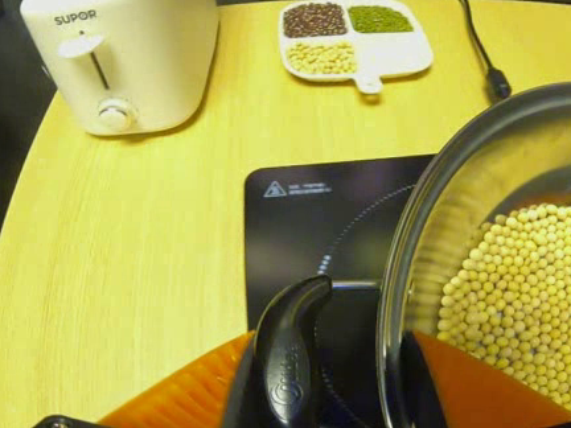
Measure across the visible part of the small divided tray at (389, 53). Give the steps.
Actual span ≈ 15.7 cm
Opposite edges: (279, 45), (428, 45)
Apparent span = 428 - 279 = 149 px
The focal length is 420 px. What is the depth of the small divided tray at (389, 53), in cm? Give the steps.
Depth = focal length * actual span / apparent span = 420 * 15.7 / 149 = 44.3 cm
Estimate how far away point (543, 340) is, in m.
0.166
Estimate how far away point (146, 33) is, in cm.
26.2
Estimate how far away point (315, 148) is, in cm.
34.3
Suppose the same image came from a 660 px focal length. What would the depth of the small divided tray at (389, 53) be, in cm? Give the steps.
Depth = focal length * actual span / apparent span = 660 * 15.7 / 149 = 69.5 cm
